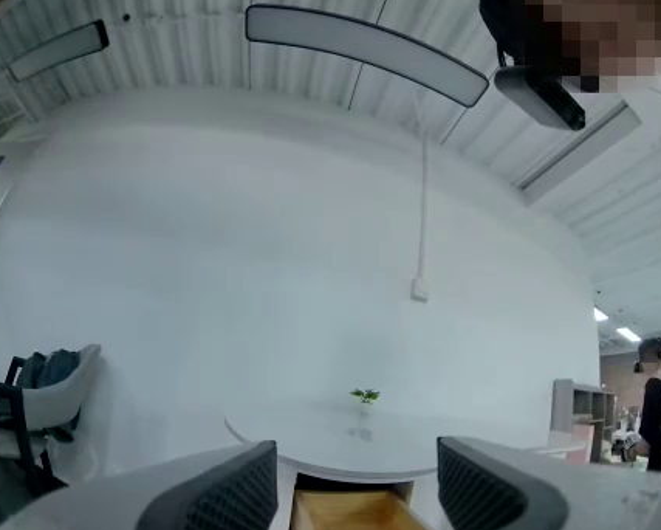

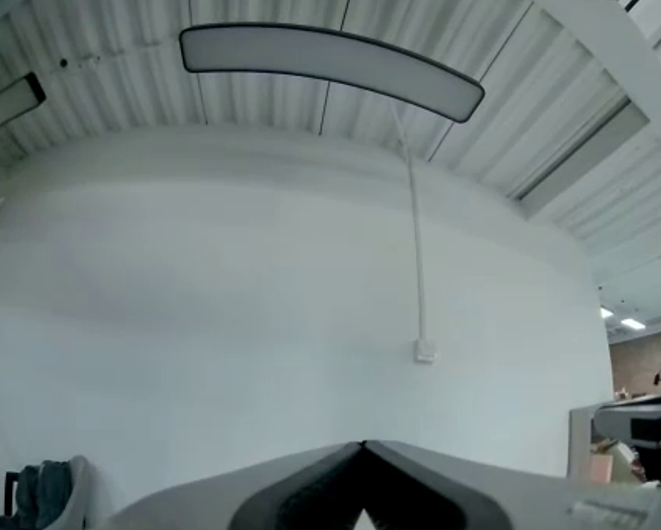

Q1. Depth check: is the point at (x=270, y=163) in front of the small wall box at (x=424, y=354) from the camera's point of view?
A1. No

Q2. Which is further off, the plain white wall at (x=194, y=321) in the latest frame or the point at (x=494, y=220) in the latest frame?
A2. point at (x=494, y=220) in the latest frame

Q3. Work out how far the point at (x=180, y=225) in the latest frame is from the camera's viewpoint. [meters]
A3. 0.954

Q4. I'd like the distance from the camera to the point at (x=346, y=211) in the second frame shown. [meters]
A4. 1.112

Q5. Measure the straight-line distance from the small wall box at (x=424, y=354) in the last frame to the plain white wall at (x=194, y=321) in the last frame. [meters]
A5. 0.881

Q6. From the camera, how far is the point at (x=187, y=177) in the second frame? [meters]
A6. 1.089

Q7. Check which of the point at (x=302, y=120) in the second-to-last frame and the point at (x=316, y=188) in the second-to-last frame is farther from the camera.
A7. point at (x=302, y=120) in the second-to-last frame

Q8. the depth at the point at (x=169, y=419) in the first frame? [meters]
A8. 0.646

